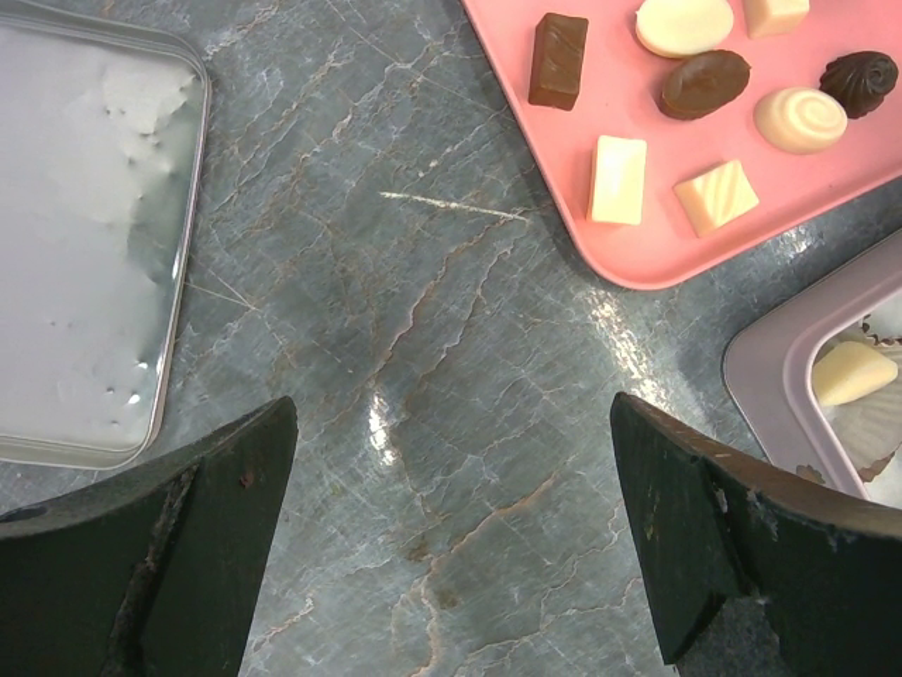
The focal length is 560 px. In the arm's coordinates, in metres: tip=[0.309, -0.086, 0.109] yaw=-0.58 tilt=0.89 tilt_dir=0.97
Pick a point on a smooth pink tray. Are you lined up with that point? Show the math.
Smooth pink tray: at (656, 254)
Spot straight below the gripper: (449, 385)
Gap right in the image ≈ 0.093 m
Gap up in the image ≈ 0.059 m
Image right, in the arm's axes = (cos(yaw), sin(yaw)) = (cos(-0.58), sin(-0.58)) = (0.836, -0.548)
Image up, in the arm's axes = (-sin(yaw), cos(yaw)) = (0.548, 0.836)
Move = gap right × image right + gap up × image up = 0.093 × (0.836, -0.548) + 0.059 × (0.548, 0.836) = (0.110, -0.002) m
Target = tip + move = (0.309, -0.086) + (0.110, -0.002) = (0.419, -0.088) m
Length of the move = √(0.110² + (-0.002)²) = 0.110 m
Lined up (within 0.02 m)? 0.110 ≥ 0.02, so no
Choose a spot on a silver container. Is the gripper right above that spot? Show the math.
Silver container: at (104, 102)
Spot straight below the gripper: (449, 385)
Gap right in the image ≈ -0.148 m
Gap up in the image ≈ 0.123 m
Image right, in the arm's axes = (cos(yaw), sin(yaw)) = (cos(-0.58), sin(-0.58)) = (0.836, -0.548)
Image up, in the arm's axes = (-sin(yaw), cos(yaw)) = (0.548, 0.836)
Move = gap right × image right + gap up × image up = -0.148 × (0.836, -0.548) + 0.123 × (0.548, 0.836) = (-0.056, 0.184) m
Target = tip + move = (0.309, -0.086) + (-0.056, 0.184) = (0.253, 0.098) m
Length of the move = √((-0.056)² + 0.184²) = 0.192 m
Lined up (within 0.02 m)? 0.192 ≥ 0.02, so no
